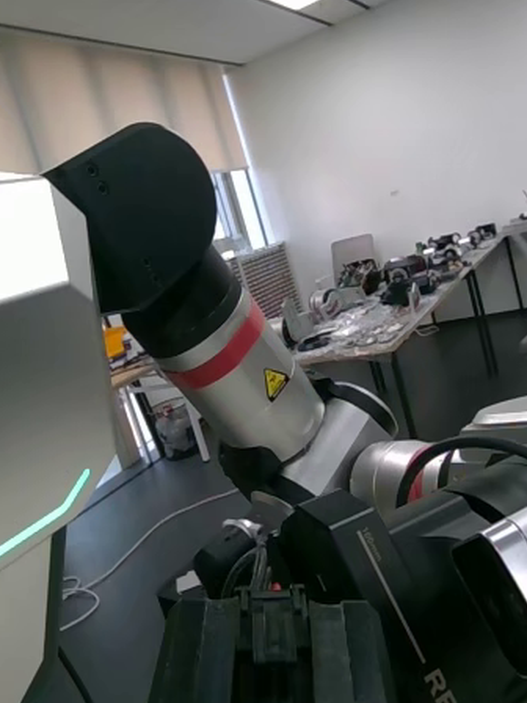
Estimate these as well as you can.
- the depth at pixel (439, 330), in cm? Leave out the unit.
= 488.8
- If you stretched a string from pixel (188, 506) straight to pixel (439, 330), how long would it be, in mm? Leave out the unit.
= 2669
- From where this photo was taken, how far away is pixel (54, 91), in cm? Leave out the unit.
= 386.0
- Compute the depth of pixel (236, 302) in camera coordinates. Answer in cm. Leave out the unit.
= 42.9
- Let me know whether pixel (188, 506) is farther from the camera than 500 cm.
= Nope
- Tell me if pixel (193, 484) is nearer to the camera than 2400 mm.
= Nope
